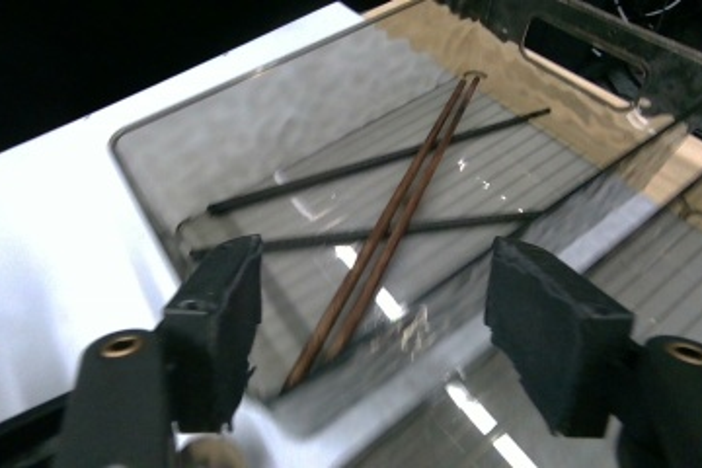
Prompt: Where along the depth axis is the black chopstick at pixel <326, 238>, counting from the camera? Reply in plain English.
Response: I'd say 24.7 cm.

